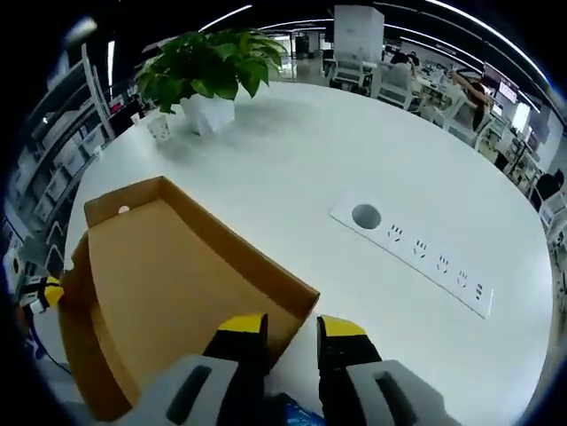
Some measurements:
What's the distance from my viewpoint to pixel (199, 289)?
17.0 cm
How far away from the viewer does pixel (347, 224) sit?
23.4 cm
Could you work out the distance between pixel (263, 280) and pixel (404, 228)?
19.5 cm
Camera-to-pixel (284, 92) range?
60.4 cm
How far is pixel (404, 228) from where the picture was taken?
22.6 cm
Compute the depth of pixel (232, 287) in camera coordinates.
18.1 cm
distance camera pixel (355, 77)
197.7 cm
